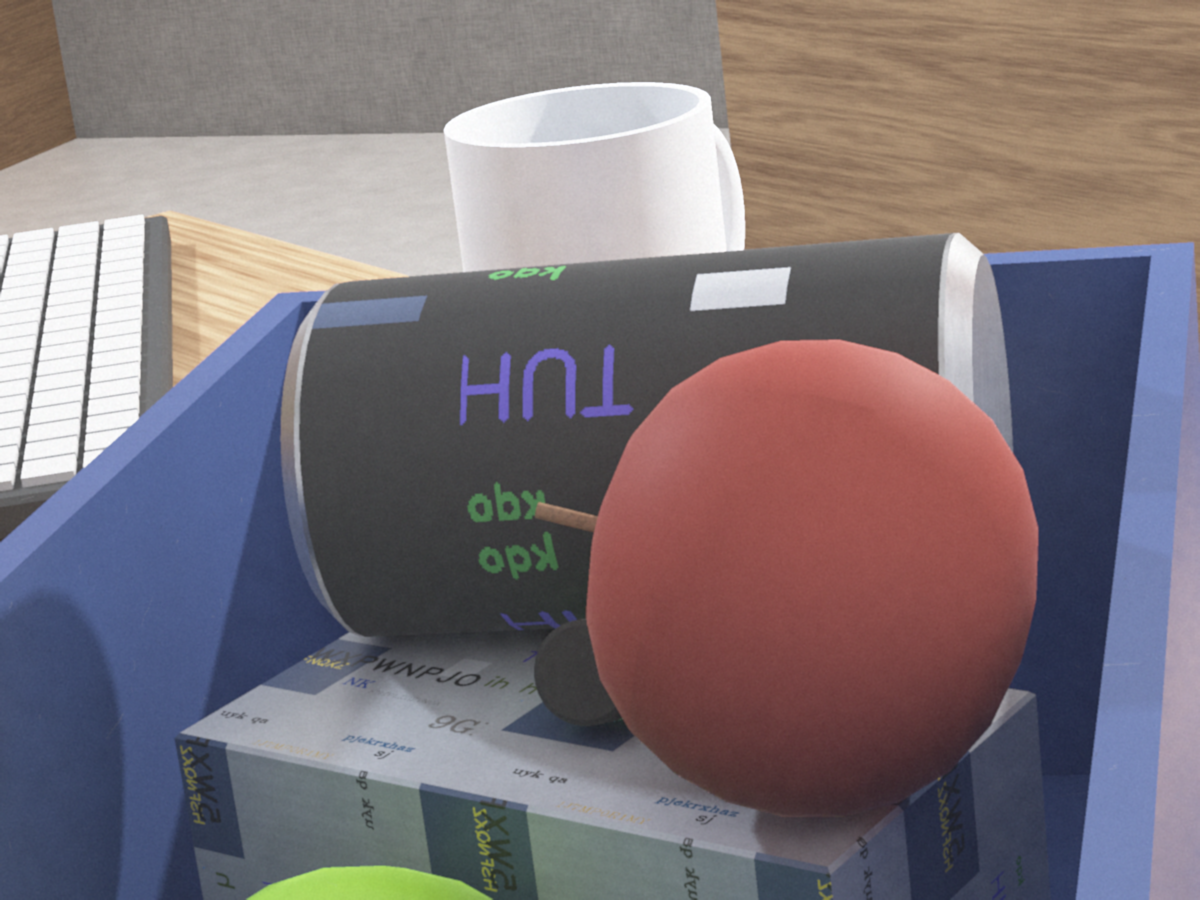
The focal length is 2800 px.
> what is distance of the spot at pixel (385, 733) to the camera
Answer in metres. Format: JSON
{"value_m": 0.482}
> Who is nearer to the camera, the spot at pixel (690, 85) or the spot at pixel (102, 443)? Format: JSON
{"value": "spot at pixel (102, 443)"}
> What distance separates the spot at pixel (548, 58) from the camera in metres? Format: JSON
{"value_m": 4.653}
> How far apart, point to point, are the spot at pixel (690, 85) and the spot at pixel (757, 406) in metres? Format: JSON
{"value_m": 4.198}
> Tell me the distance between the camera and the spot at pixel (410, 749). Answer in metres. Format: JSON
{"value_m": 0.474}
> What's the camera depth reading for the spot at pixel (915, 225) in metres? Format: JSON
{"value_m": 1.353}
> At what distance from the camera does the spot at pixel (757, 406) appear in metres? Format: JSON
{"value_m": 0.405}
> Let me check the distance from the spot at pixel (548, 58) to the spot at pixel (410, 749). Answer in metres. Format: JSON
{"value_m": 4.237}
